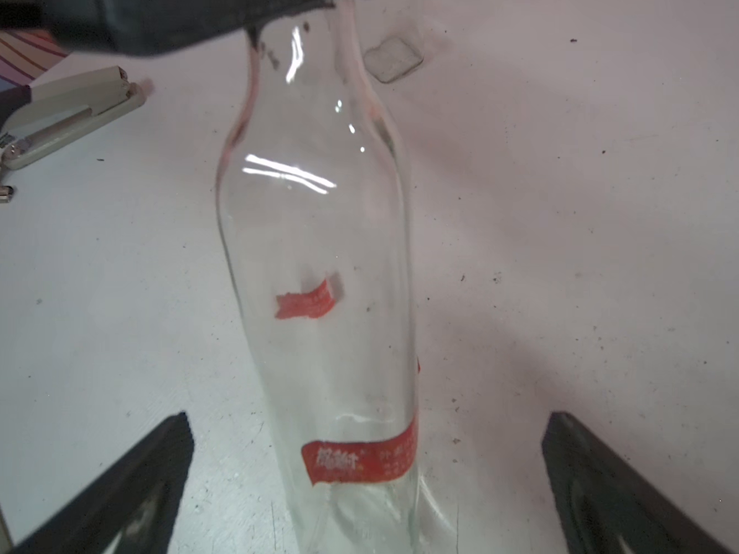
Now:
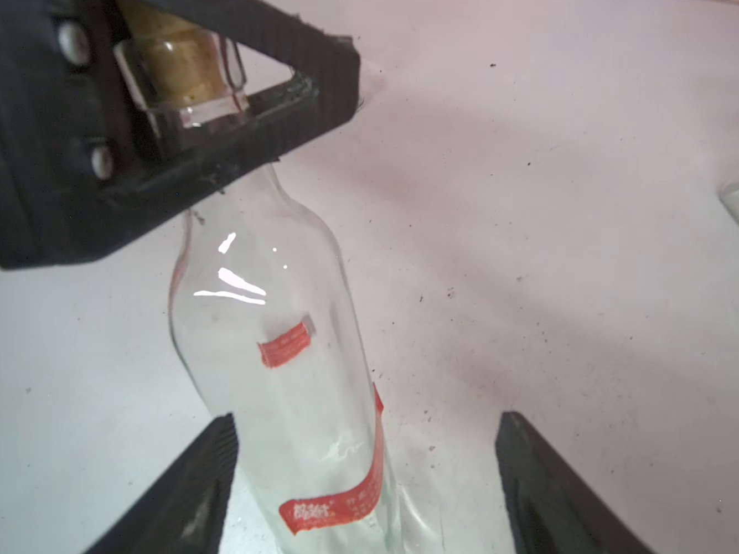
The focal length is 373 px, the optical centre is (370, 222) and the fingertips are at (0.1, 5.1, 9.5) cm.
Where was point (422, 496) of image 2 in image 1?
[439, 490]
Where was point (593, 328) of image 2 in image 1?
[659, 344]
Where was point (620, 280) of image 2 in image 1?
[698, 296]
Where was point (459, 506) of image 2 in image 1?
[480, 509]
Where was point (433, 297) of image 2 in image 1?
[476, 278]
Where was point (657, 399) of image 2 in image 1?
[729, 437]
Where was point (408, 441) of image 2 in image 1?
[429, 429]
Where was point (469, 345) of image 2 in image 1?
[512, 337]
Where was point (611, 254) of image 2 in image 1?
[690, 266]
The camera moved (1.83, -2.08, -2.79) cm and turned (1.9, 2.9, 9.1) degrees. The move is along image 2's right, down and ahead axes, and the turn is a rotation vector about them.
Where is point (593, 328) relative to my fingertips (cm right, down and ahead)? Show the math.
In image 1: (659, 344)
Lens distortion: small
Corrected for the turn = (659, 344) rotated by (-1.9, -2.9, -9.1) degrees = (648, 308)
Parallax in x = 648 − 593 = 55 px
Pixels from centre = 648 − 370 = 278 px
Depth = (focal length × move right − pixels from centre × move ahead) / parallax = (373 × 1.83 − 278 × (-2.79)) / 55 = (682.59 − (-775.62)) / 55 = 1458.21 / 55 = 26.5 cm
Right of the camera ≈ 15.9 cm
Down from the camera ≈ 7.0 cm
Offset = (right, down, depth) − fingertips = (15.9, 7.0, 26.5) − (0.1, 5.1, 9.5) = (15.8, 1.9, 17.0) cm
If I closed now, would that point be between the fingertips? no
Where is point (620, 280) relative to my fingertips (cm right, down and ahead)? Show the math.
In image 1: (698, 296)
Lens distortion: small
Corrected for the turn = (698, 296) rotated by (-1.9, -2.9, -9.1) degrees = (675, 256)
Parallax in x = 675 − 620 = 55 px
Pixels from centre = 675 − 370 = 305 px
Depth = (focal length × move right − pixels from centre × move ahead) / parallax = (373 × 1.83 − 305 × (-2.79)) / 55 = (682.59 − (-850.95)) / 55 = 1533.54 / 55 = 27.9 cm
Right of the camera ≈ 18.8 cm
Down from the camera ≈ 4.0 cm
Offset = (right, down, depth) − fingertips = (18.8, 4.0, 27.9) − (0.1, 5.1, 9.5) = (18.7, -1.1, 18.4) cm
If I closed now, would that point be between the fingertips? no
